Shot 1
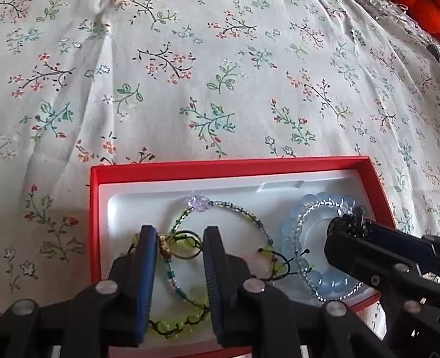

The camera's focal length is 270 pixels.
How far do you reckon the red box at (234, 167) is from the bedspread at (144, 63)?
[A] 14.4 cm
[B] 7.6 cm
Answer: [A]
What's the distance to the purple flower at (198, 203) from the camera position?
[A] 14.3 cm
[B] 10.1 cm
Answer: [A]
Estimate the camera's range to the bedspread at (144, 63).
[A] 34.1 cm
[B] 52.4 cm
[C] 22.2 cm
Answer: [C]
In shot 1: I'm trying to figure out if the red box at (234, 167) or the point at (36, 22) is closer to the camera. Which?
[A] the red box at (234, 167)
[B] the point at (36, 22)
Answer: [A]
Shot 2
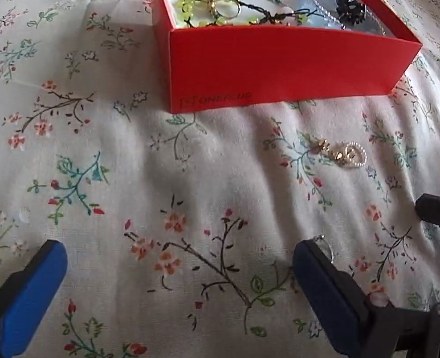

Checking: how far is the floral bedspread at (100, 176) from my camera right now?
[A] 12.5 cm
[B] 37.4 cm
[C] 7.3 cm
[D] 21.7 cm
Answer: [A]
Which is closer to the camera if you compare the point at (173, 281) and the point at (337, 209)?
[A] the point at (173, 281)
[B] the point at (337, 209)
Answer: [A]
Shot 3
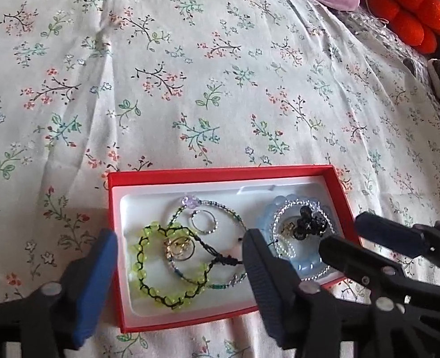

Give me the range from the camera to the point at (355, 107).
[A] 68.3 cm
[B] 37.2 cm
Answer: [B]
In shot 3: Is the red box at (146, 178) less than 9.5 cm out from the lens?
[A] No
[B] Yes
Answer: [A]
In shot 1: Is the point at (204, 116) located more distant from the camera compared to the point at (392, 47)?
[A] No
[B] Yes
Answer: [A]
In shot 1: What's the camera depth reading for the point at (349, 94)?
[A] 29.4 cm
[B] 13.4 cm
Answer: [A]
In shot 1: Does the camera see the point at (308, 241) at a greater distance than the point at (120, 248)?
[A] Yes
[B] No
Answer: [A]
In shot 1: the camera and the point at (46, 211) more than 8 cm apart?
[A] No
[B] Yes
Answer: [B]
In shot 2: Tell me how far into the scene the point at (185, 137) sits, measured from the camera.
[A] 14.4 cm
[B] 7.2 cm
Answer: [A]
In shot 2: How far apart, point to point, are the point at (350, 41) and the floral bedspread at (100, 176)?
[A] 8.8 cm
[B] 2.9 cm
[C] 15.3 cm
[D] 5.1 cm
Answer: [C]
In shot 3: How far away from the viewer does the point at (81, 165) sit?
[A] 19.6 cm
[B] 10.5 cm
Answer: [A]
